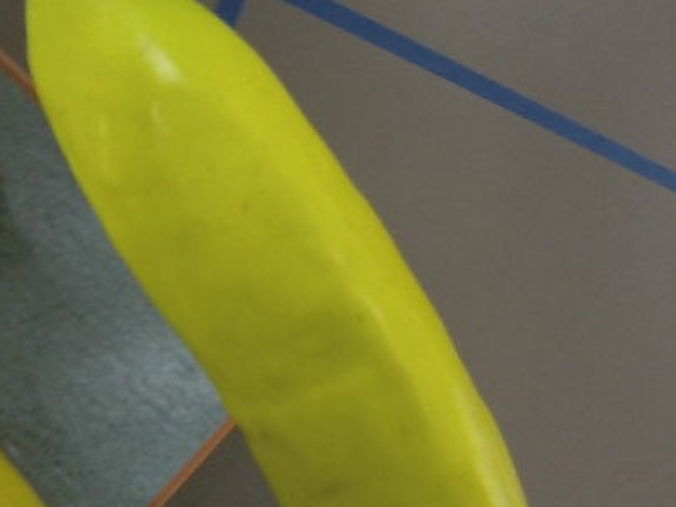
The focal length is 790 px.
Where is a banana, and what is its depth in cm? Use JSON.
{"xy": [234, 216], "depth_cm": 12.9}
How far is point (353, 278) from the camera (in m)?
0.132
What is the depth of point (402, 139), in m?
0.364
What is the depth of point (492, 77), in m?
0.383
